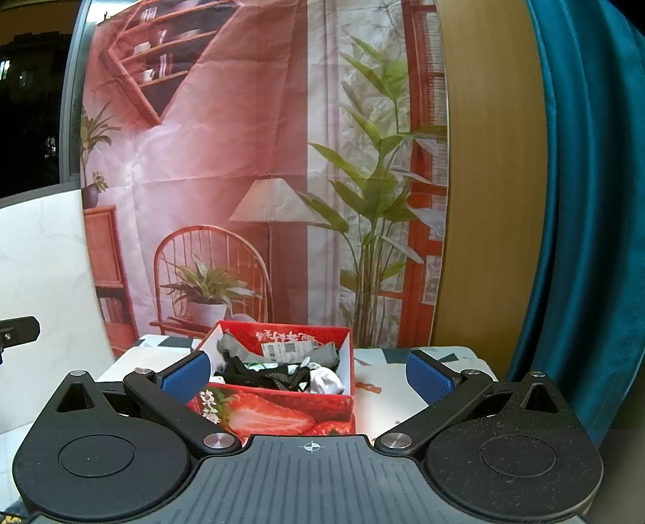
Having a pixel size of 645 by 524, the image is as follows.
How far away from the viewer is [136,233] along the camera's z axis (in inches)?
37.05

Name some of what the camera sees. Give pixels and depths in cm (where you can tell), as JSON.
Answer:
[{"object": "teal velvet curtain", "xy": [584, 201]}, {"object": "yellow wooden board", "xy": [491, 181], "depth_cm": 72.0}, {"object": "red strawberry-printed box", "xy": [281, 410], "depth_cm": 46.4}, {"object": "table", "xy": [379, 407], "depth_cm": 59.9}]

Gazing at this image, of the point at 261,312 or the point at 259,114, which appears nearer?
the point at 259,114

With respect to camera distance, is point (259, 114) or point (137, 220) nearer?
point (259, 114)

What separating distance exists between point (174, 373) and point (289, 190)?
79.9 cm

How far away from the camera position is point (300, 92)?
743mm

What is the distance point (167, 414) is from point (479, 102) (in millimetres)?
962

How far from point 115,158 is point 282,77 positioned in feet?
2.17

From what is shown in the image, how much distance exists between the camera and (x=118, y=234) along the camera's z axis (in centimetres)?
95.1

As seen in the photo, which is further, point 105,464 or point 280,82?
point 280,82

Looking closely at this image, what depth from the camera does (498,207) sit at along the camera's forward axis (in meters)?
0.74

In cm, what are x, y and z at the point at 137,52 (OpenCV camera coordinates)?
(-64.3, -84.2, 72.5)

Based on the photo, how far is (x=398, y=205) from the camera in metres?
0.82

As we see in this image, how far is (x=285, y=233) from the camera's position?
0.89 m

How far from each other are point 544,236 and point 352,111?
0.63 m

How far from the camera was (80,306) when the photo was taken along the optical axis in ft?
3.70

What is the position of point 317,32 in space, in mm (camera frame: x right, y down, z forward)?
(17, -734, 666)

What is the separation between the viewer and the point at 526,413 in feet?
0.19
